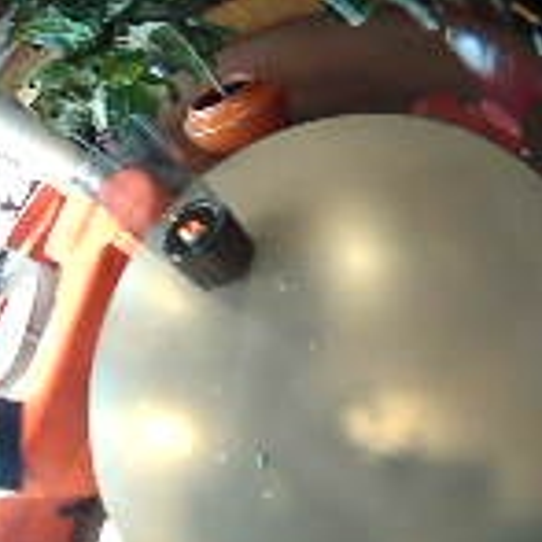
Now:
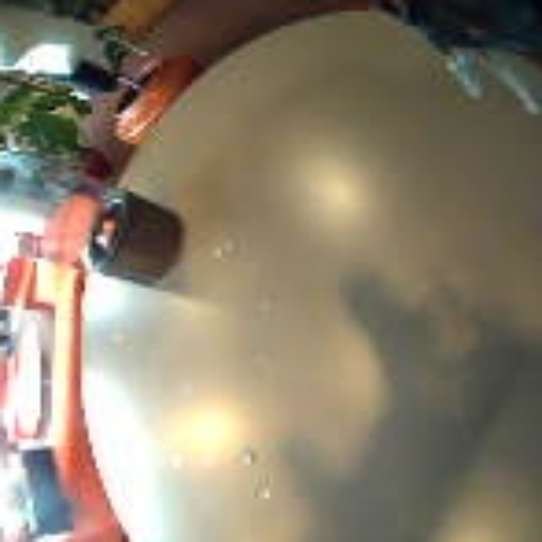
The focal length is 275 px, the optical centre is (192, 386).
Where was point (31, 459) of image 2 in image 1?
[1, 407]
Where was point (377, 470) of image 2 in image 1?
[365, 494]
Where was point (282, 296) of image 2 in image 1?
[327, 343]
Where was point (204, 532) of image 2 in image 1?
[196, 519]
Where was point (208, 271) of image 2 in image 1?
[266, 297]
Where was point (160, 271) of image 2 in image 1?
[221, 280]
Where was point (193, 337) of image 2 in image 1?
[237, 348]
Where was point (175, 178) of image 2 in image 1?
[259, 206]
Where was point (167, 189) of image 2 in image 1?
[249, 213]
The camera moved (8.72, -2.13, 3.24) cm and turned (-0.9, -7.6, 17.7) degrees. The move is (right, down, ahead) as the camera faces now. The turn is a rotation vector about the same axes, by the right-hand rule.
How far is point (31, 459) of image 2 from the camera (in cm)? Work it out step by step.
In image 1: (1, 407)
Lens distortion: too large to triangulate
Depth by eye ≈ 100.1 cm
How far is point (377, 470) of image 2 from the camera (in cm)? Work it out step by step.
In image 1: (365, 494)
Lens distortion: too large to triangulate
Depth by eye ≈ 18.2 cm
